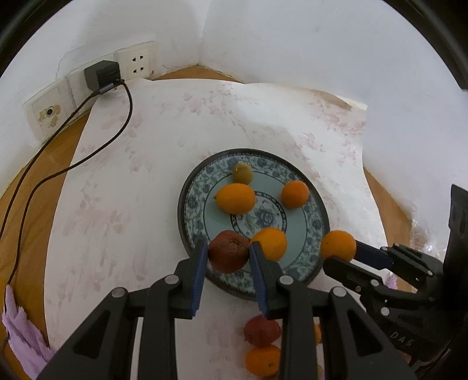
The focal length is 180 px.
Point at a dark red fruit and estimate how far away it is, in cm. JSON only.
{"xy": [228, 255], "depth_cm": 11.4}
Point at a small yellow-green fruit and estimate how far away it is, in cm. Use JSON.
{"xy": [242, 172], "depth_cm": 19.5}
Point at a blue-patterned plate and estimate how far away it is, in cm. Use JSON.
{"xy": [317, 225], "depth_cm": 20.0}
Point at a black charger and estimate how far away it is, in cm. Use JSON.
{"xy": [101, 77], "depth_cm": 15.4}
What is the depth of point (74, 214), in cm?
14.8
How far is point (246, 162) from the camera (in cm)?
22.3
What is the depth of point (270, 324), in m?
0.122
